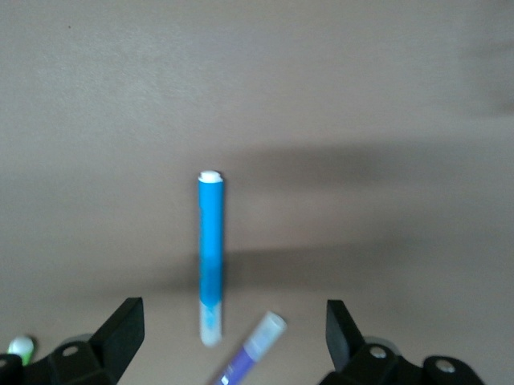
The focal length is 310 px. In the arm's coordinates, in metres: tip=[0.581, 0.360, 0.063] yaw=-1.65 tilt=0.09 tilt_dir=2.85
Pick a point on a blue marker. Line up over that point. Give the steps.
Blue marker: pixel (210, 253)
Where the gripper would land: (245, 255)
Offset right in the picture ≈ -0.025 m
Offset up in the picture ≈ 0.006 m
Picture right, in the arm's axes = (cos(yaw), sin(yaw)) = (cos(-1.65), sin(-1.65)) = (-0.079, -0.997)
Picture up, in the arm's axes = (-sin(yaw), cos(yaw)) = (0.997, -0.079)
Move = offset right × picture right + offset up × picture up = -0.025 × (-0.079, -0.997) + 0.006 × (0.997, -0.079) = (0.008, 0.024) m
Goal = tip + move = (0.581, 0.360) + (0.008, 0.024) = (0.589, 0.384) m
Distance to move = √(0.008² + 0.024²) = 0.025 m
Lined up already (within 0.02 m)? 0.025 ≥ 0.02, so no
